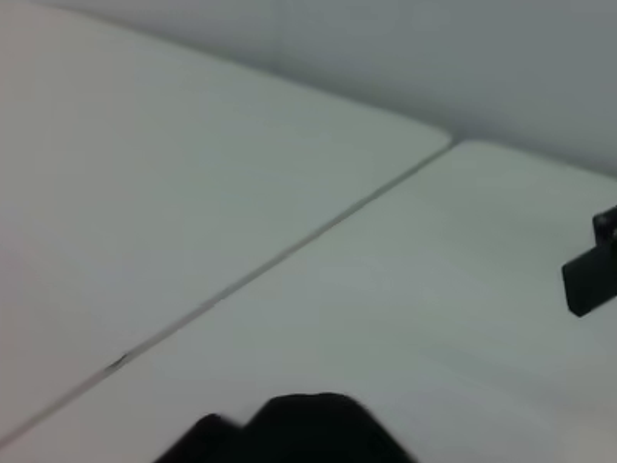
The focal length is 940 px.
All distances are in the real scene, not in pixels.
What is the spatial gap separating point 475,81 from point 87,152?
14.55 inches

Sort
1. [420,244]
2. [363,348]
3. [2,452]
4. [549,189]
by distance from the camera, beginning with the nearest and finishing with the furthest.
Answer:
[2,452]
[363,348]
[420,244]
[549,189]

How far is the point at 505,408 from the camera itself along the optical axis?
0.50 m

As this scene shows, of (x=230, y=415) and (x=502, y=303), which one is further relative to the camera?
(x=502, y=303)

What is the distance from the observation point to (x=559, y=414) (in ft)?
1.64

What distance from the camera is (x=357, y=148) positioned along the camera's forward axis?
81.0cm

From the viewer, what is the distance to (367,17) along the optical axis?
90.3 cm

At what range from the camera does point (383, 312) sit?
567 mm

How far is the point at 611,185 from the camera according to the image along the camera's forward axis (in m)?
0.81

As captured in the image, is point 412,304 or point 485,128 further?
point 485,128

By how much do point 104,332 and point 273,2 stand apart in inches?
20.73

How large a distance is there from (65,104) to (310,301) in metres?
0.35

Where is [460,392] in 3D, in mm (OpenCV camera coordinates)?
(81, 85, 504)

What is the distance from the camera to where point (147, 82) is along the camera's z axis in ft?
2.90

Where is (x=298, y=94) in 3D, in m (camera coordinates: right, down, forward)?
(-0.010, -0.134, 0.917)

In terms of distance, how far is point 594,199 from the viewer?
0.78 m

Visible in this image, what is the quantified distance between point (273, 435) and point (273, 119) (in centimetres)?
44.9

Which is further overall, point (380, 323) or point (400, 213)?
point (400, 213)

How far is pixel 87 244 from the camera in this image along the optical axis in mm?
591

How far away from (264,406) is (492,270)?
233 mm

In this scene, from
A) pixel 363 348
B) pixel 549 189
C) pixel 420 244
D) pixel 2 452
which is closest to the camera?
pixel 2 452

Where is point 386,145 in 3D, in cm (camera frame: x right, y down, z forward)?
(6.9, -7.5, 82.3)

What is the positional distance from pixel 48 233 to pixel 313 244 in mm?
173
